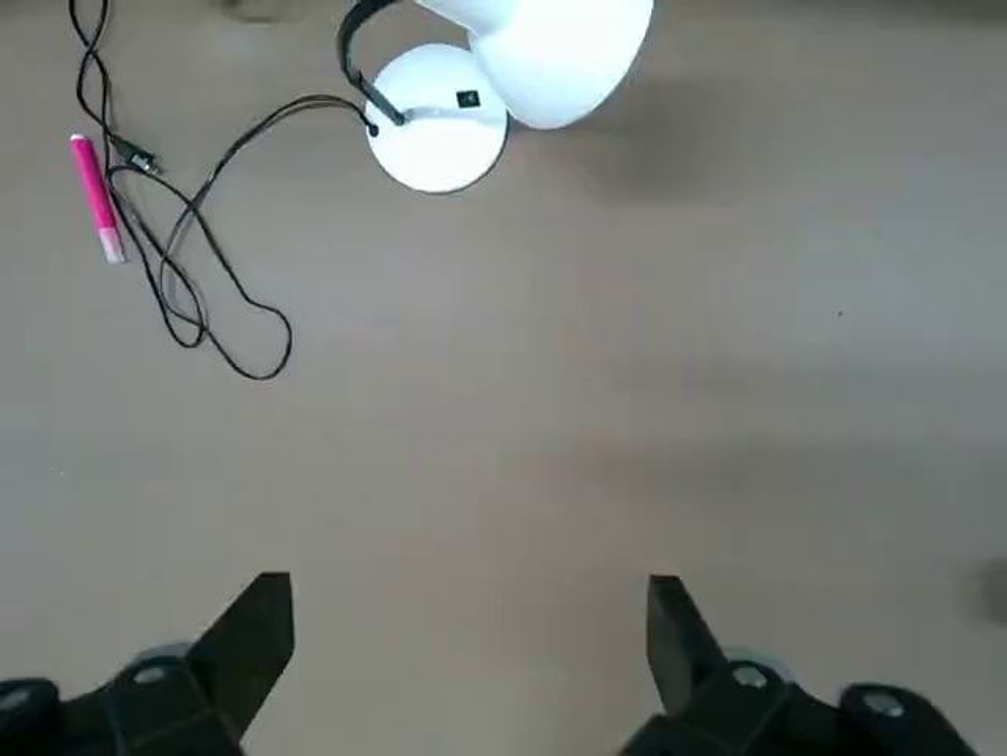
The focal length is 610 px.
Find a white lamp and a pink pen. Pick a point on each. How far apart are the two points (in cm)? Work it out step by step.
White lamp: at (546, 59), depth ≈ 31.6 cm
Pink pen: at (82, 148), depth ≈ 61.7 cm
Offset across the image ≈ 45.9 cm
Depth offset = 61.7 − 31.6 = 30.1 cm
Straight-line distance = √(offset across the image² + depth offset²) = √(45.9² + 30.1²) = 54.9 cm
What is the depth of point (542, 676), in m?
0.655
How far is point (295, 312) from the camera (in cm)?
63.1
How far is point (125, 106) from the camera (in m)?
0.620
